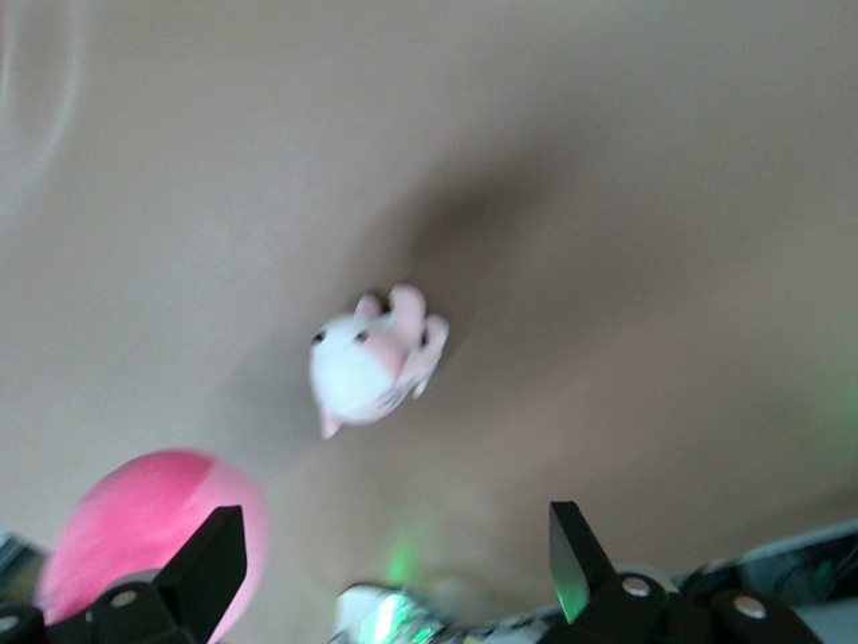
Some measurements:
Input: Tell me how far the end effector's fingertips are from the pink toy at pixel [370, 356]. (Unit: inches) Digits only.
Output: 14
